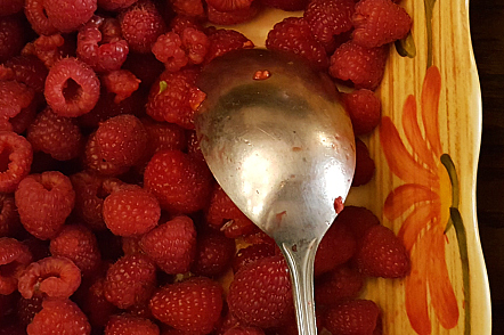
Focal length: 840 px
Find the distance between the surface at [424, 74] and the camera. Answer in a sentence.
From where the picture was taken, the surface at [424, 74] is about 25.8 centimetres away.
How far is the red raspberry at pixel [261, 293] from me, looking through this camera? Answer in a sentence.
The range from the camera to the red raspberry at pixel [261, 293] is 24.9 centimetres.
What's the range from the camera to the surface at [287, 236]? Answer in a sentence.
In this image, the depth of the surface at [287, 236] is roughly 24.9 centimetres.
